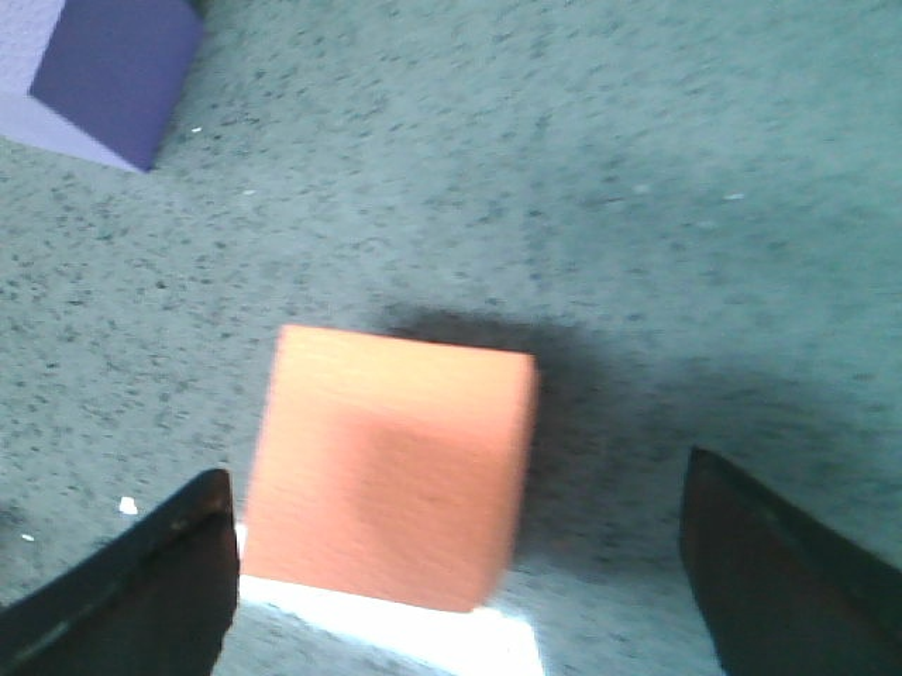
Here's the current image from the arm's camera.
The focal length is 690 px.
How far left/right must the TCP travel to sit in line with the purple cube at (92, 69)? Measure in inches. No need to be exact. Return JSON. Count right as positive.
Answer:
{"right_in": -4}
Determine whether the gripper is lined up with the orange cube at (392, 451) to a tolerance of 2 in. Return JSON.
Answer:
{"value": true}
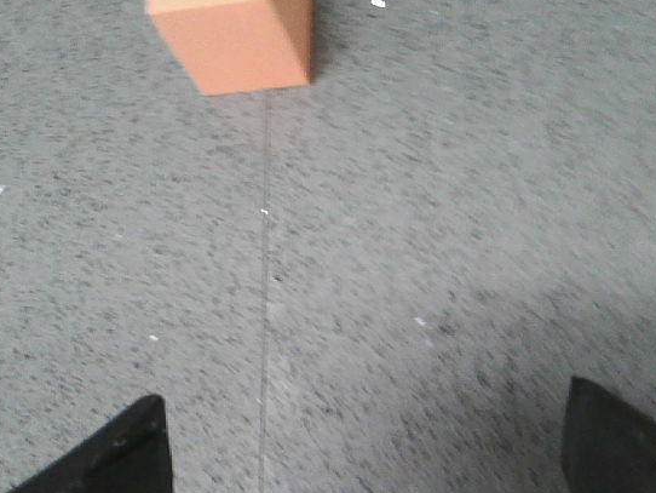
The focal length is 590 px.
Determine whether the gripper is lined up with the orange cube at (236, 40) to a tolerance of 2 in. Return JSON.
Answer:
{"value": false}
